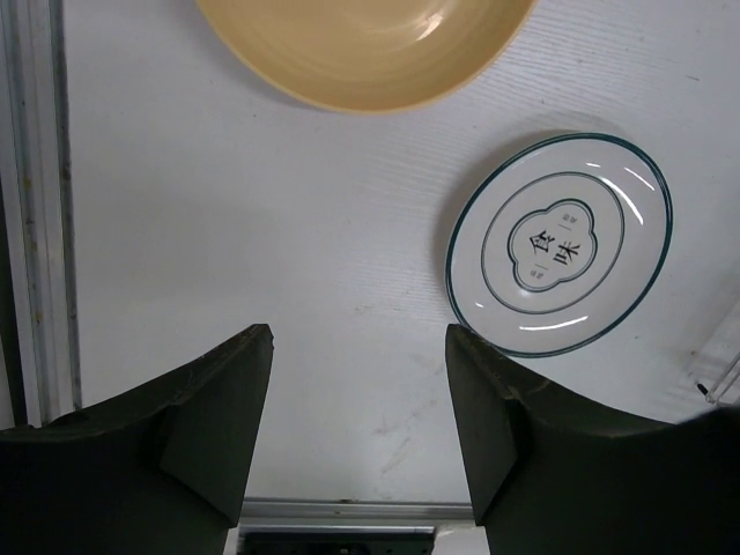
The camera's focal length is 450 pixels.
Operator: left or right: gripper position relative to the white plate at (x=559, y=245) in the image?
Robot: left
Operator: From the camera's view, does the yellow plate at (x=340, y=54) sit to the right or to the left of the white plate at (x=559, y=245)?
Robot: left
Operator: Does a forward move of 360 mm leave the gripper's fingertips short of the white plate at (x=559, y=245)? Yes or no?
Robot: No.
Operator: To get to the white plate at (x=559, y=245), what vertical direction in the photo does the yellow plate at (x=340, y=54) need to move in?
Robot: down
